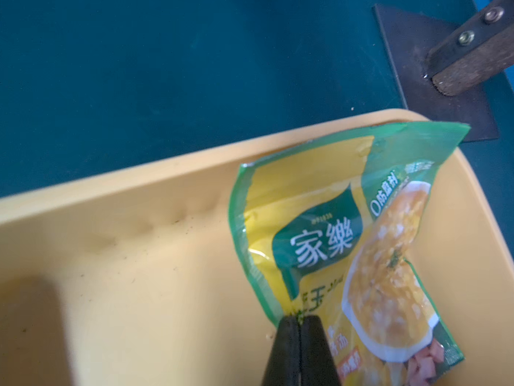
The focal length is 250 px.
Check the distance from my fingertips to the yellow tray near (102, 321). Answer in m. 0.086m
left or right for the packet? right
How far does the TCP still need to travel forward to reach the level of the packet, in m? 0.027m
